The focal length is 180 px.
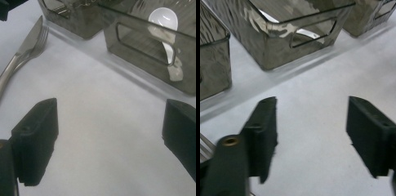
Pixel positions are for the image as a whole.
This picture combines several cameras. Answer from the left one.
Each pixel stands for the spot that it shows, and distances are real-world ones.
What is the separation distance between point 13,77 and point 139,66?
202 mm

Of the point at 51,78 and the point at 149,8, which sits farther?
the point at 149,8

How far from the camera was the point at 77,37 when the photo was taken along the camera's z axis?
12.74 inches

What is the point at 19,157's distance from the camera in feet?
0.217

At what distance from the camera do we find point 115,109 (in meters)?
0.219

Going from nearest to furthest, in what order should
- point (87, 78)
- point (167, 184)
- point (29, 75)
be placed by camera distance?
point (167, 184), point (87, 78), point (29, 75)

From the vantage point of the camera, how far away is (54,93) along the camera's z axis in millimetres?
253

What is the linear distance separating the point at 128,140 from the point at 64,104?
0.097 meters

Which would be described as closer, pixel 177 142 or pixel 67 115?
pixel 177 142

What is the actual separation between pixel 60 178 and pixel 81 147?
0.125 feet

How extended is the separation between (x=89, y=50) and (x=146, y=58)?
0.360 ft

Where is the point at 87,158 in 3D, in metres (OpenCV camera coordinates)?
(-0.011, 0.065, 0.188)

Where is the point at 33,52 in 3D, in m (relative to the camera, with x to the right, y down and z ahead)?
(-0.114, -0.081, 0.313)

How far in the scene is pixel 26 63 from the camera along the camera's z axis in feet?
1.011

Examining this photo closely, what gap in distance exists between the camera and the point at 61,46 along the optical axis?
12.46 inches

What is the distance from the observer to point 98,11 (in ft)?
0.960

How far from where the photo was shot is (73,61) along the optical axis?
11.28 inches
